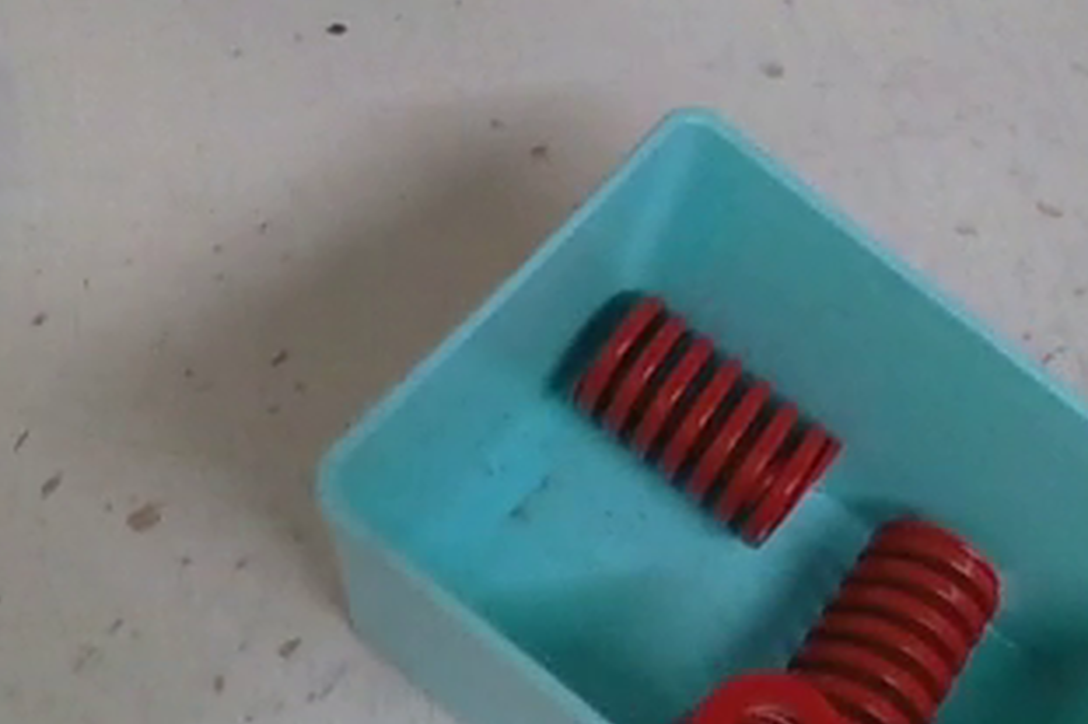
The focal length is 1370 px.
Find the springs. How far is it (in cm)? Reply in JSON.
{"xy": [704, 417], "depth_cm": 27.6}
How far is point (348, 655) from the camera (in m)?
0.275
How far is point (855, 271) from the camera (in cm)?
25.4
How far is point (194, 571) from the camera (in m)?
0.276
